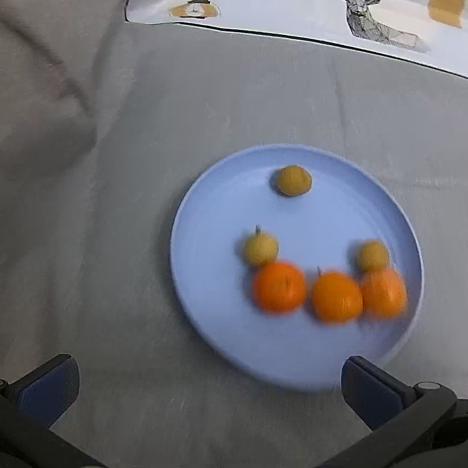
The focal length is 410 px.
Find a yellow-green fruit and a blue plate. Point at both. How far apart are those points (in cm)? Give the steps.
Yellow-green fruit: at (292, 181), depth ≈ 31.8 cm
Blue plate: at (319, 228), depth ≈ 31.7 cm
Offset across the image ≈ 4.3 cm
Depth offset = 31.8 - 31.7 = 0.1 cm
Total distance = √(offset across the image² + depth offset²) = √(4.3² + 0.1²) = 4.3 cm
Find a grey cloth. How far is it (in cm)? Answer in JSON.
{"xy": [41, 255], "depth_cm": 27.3}
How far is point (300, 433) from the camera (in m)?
0.258
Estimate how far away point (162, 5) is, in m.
0.450
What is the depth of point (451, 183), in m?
0.358
